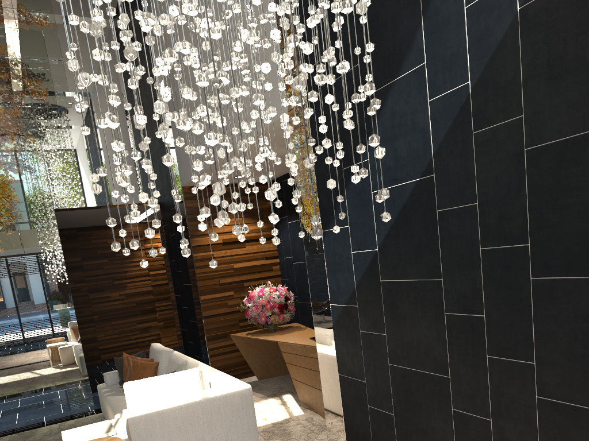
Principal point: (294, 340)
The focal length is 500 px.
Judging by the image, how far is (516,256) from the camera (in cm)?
228

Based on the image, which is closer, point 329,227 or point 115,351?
point 329,227

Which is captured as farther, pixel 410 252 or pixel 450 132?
pixel 410 252

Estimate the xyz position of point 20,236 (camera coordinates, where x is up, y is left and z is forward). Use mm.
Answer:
(1302, 3446, 6249)

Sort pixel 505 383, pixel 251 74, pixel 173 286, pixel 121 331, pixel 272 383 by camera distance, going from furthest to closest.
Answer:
pixel 121 331 → pixel 173 286 → pixel 272 383 → pixel 251 74 → pixel 505 383

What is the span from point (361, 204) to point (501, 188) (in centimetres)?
110

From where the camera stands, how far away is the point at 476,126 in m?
2.34

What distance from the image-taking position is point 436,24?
2431 millimetres

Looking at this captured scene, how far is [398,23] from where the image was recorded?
2648mm

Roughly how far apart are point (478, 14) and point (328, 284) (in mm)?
1977

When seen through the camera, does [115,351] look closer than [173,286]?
No

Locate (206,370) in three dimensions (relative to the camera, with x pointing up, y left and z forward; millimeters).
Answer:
(-262, 754, 4234)

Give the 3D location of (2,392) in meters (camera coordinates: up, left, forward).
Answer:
(-0.76, 4.19, 7.12)

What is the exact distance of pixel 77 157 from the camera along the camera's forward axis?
729cm

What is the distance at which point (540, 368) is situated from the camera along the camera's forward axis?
228 cm

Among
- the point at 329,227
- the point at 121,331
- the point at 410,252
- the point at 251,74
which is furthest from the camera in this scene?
the point at 121,331

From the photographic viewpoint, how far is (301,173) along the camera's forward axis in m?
3.83

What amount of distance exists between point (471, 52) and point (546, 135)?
58cm

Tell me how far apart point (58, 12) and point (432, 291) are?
731cm

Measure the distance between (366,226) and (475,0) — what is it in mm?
1325

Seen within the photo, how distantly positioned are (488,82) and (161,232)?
6658mm

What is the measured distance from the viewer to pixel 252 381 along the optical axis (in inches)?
279

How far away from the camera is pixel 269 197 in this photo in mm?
1948
